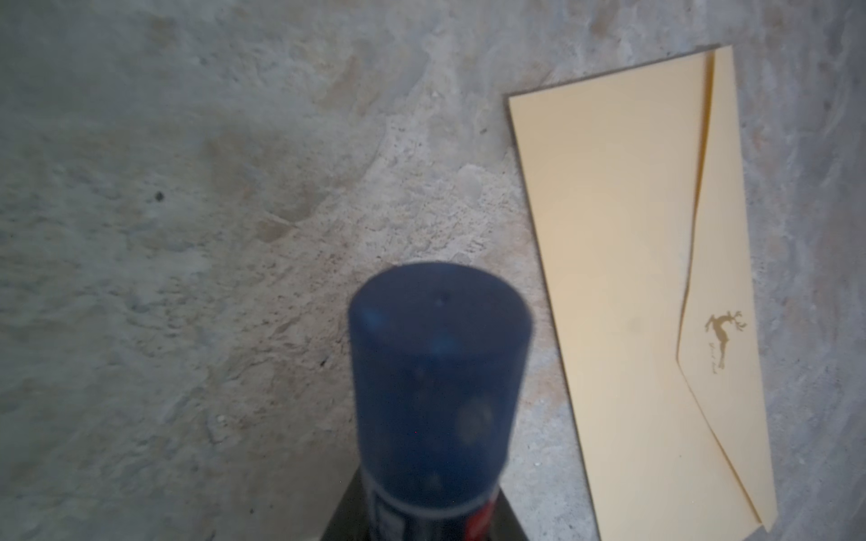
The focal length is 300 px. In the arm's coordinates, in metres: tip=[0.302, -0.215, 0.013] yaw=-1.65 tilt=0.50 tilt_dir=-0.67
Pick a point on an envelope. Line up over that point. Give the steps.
Envelope: pixel (629, 139)
Where the gripper would land: (408, 447)
Gap right in the picture ≈ 0.087 m
Gap up in the picture ≈ 0.103 m
Picture right, in the arm's axes = (cos(yaw), sin(yaw)) = (cos(-1.65), sin(-1.65)) = (-0.079, -0.997)
Picture up, in the arm's axes = (-sin(yaw), cos(yaw)) = (0.997, -0.079)
Move = gap right · picture right + gap up · picture up = 0.087 · (-0.079, -0.997) + 0.103 · (0.997, -0.079) = (0.096, -0.095) m
Goal = tip + move = (0.302, -0.215) + (0.096, -0.095) = (0.398, -0.310) m
Distance to move = √(0.096² + (-0.095)²) = 0.135 m
Lined up before the move (within 0.02 m)? 0.135 ≥ 0.02, so no
